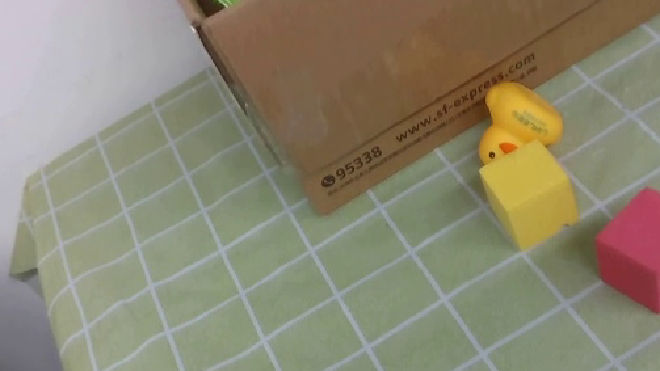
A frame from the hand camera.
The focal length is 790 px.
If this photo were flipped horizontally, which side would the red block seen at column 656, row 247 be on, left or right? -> left
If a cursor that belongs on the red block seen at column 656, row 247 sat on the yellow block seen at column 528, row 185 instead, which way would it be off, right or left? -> left
